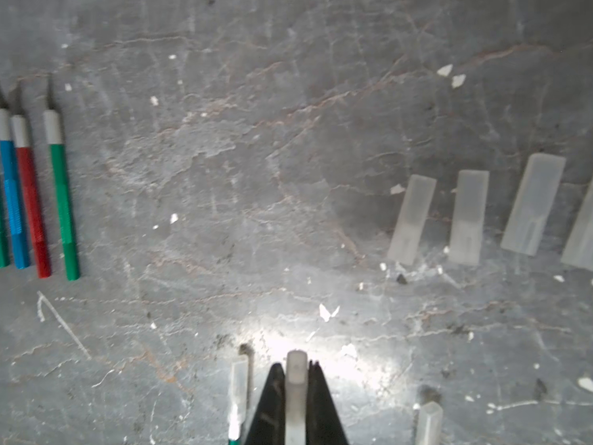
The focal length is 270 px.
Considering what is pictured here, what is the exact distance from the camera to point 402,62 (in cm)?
12.8

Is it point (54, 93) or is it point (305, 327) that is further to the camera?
point (54, 93)

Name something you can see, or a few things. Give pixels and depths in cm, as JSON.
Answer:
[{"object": "table", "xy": [219, 172], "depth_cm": 16.2}, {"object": "held cap", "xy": [296, 398], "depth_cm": 8.2}]

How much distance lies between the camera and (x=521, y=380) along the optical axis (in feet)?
0.434

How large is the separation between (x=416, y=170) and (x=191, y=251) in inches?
5.59

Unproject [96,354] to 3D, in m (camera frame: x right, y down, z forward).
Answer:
(-0.160, 0.099, 0.213)

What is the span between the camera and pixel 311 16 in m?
0.136

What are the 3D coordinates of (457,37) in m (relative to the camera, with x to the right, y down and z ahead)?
(0.073, -0.078, 0.121)

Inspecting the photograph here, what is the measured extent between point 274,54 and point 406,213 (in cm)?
10.5

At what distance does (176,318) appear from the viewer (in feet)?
0.611

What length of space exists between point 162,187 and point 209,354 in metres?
0.110

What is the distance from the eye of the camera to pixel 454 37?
0.398 ft

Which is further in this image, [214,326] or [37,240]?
[37,240]

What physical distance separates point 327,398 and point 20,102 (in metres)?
0.278

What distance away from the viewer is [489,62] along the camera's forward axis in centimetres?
11.9

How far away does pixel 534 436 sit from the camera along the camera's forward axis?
0.134 metres

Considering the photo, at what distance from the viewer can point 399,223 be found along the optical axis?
0.138 meters

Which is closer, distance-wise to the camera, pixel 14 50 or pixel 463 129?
pixel 463 129
